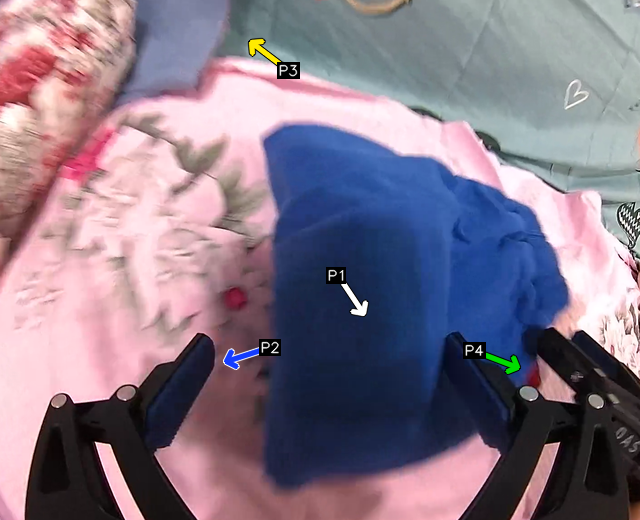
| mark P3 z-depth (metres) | 0.281 |
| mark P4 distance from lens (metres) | 0.120 |
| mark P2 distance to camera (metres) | 0.133 |
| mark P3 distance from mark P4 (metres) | 0.439 |
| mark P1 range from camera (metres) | 0.094 |
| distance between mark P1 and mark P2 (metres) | 0.083 |
